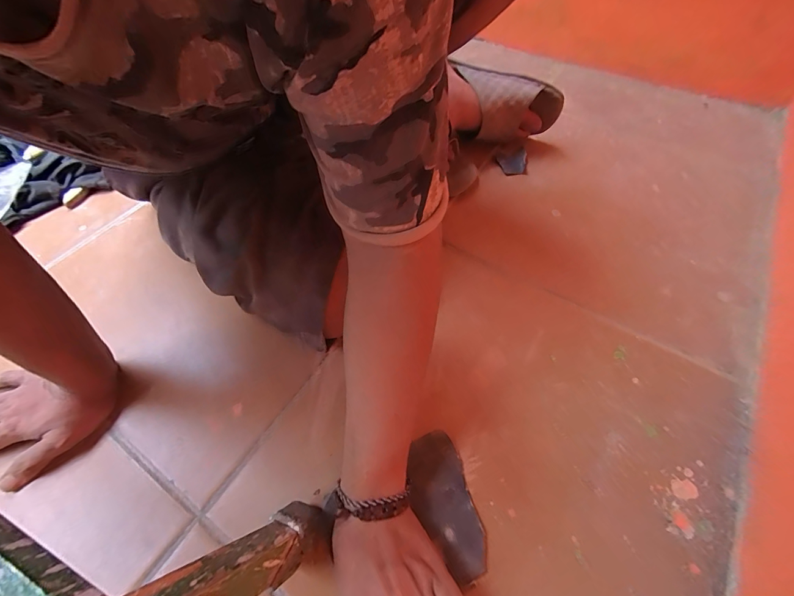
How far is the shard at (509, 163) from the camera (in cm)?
55.7
